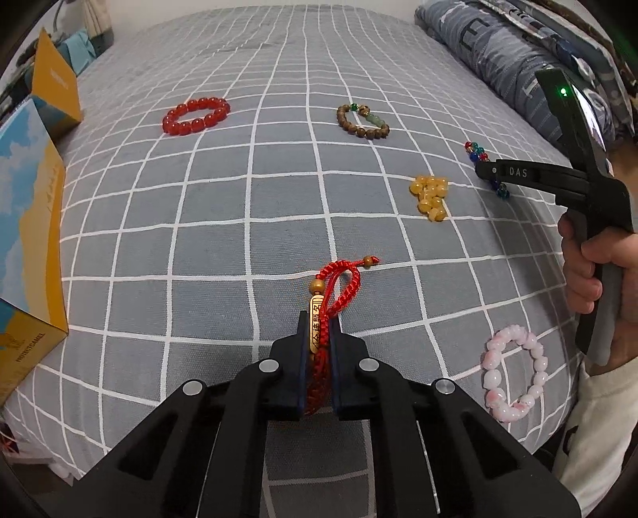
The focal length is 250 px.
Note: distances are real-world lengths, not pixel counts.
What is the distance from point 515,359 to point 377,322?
11.0 cm

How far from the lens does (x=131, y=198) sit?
0.482ft

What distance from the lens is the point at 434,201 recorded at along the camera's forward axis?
16.9 centimetres

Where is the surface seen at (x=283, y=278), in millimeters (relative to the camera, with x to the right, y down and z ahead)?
(-18, 9, 132)

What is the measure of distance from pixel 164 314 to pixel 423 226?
0.174 meters

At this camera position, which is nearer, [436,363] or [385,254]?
[436,363]

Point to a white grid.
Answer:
(207, 223)

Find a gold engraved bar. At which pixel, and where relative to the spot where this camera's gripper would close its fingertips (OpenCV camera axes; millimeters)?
(316,324), offset (0, -7, -23)

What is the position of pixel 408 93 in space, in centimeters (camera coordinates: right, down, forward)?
(13.6, -25.1, 28.2)

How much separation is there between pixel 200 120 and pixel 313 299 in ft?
0.665

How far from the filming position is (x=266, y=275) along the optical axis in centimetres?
13.2

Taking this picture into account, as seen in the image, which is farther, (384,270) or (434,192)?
(434,192)

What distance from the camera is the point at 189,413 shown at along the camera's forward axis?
0.050 meters

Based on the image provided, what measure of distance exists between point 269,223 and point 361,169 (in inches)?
3.27

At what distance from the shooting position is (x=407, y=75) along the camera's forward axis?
1.135 feet

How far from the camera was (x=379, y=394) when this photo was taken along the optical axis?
62 mm

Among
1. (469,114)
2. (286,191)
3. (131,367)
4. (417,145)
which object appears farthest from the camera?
(469,114)

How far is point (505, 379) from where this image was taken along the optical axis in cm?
11.0

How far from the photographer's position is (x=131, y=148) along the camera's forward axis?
0.174 m
